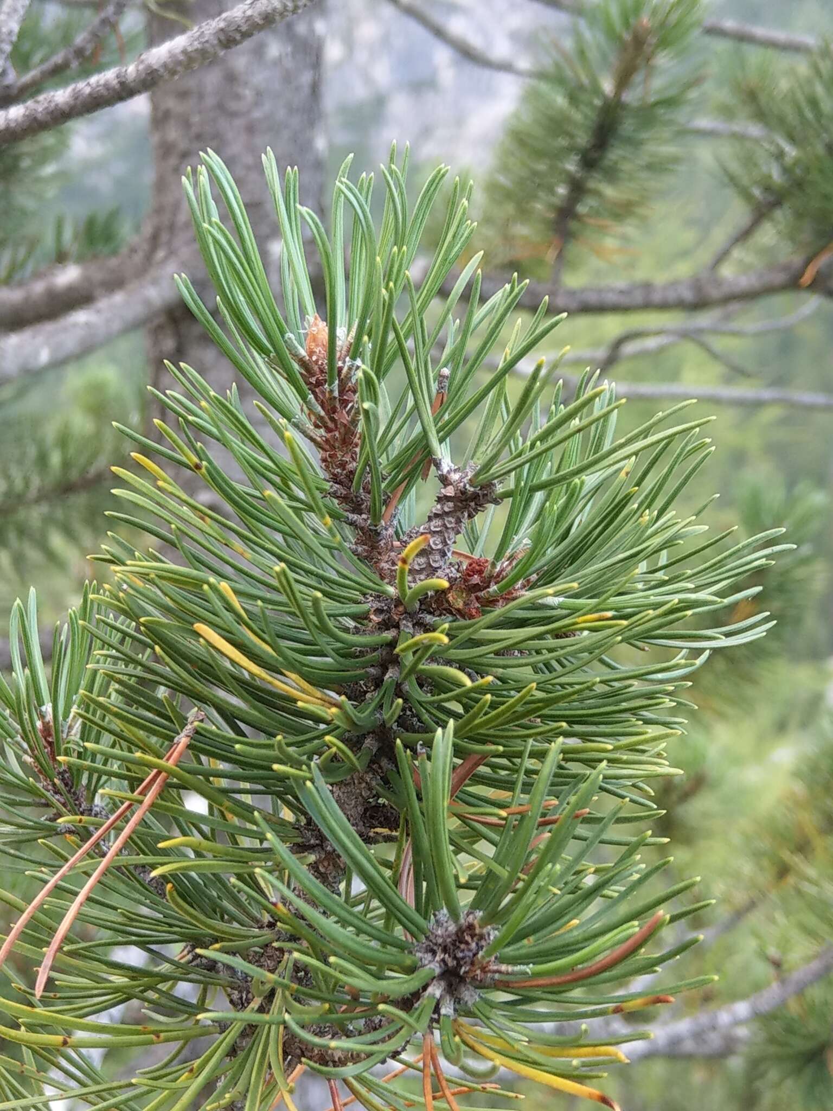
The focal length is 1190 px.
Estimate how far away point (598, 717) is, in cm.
33.2
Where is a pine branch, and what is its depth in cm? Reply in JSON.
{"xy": [598, 136], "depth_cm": 63.3}
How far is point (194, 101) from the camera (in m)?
0.580
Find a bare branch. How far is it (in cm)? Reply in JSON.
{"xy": [685, 333], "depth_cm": 68.3}
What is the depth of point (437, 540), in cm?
33.4
